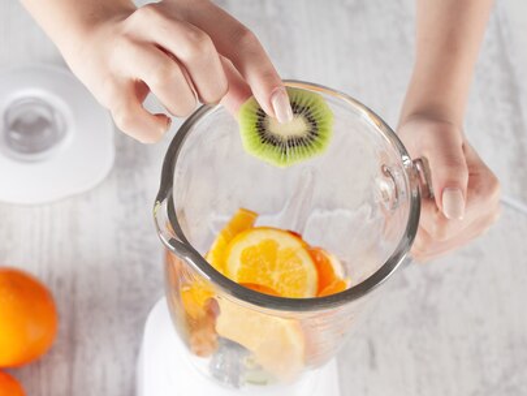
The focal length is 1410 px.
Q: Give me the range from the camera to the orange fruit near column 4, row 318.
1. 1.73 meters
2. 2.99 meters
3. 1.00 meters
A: 3.
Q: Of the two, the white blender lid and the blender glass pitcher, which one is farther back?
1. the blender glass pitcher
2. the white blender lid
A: 2.
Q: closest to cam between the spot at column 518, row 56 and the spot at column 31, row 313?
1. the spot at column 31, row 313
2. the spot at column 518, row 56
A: 1.
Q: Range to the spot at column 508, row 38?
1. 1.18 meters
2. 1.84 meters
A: 1.
